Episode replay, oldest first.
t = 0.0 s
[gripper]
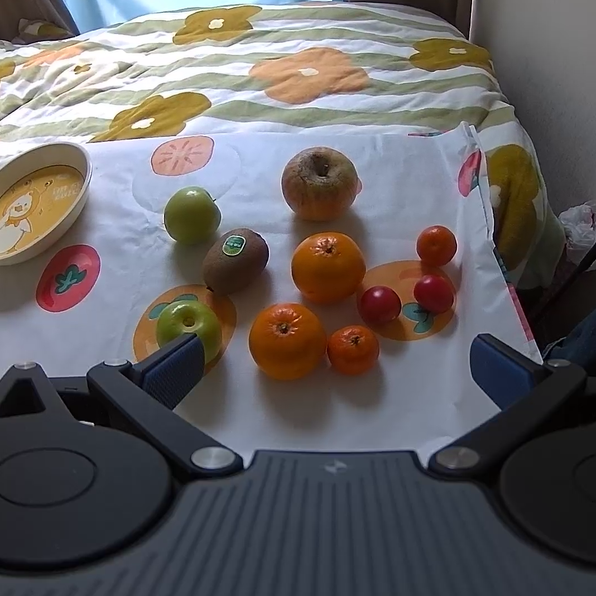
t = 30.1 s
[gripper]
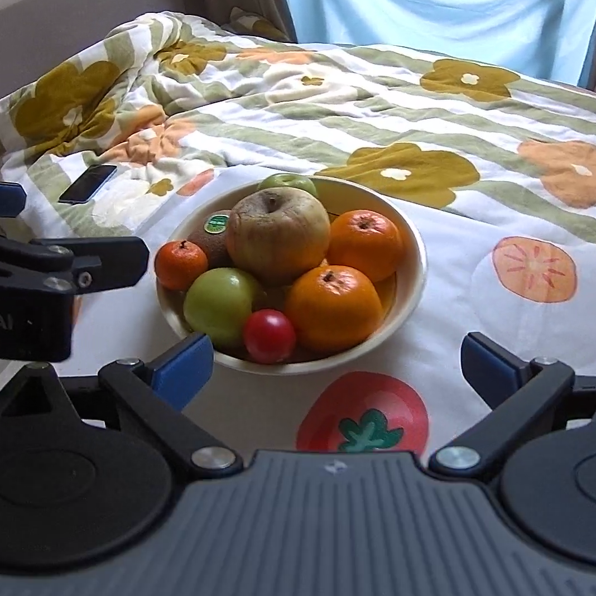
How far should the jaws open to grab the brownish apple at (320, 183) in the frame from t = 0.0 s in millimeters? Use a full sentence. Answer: To fit around the brownish apple at (320, 183) in the frame from t = 0.0 s, the fingers should spread 73 mm.
